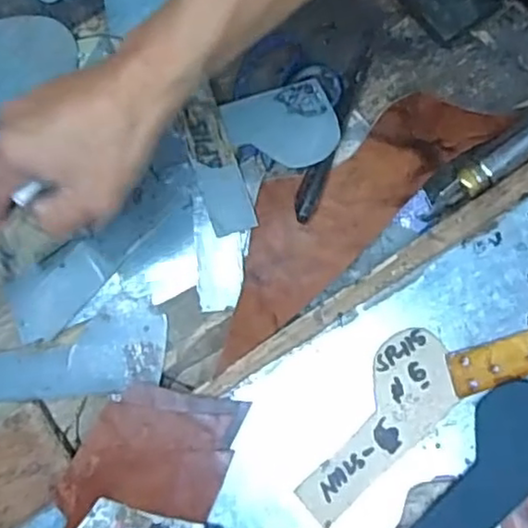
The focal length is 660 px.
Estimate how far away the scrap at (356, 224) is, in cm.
44.7
